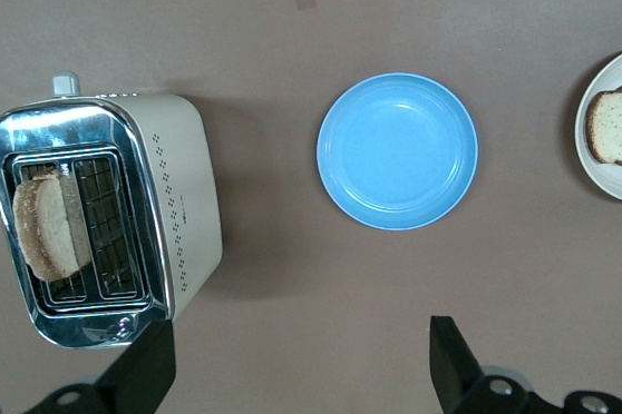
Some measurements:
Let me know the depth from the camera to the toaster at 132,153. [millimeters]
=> 393
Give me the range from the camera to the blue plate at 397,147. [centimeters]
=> 55.2
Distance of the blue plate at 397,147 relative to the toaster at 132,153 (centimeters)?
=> 31.0
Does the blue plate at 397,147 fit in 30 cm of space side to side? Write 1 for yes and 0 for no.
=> 1
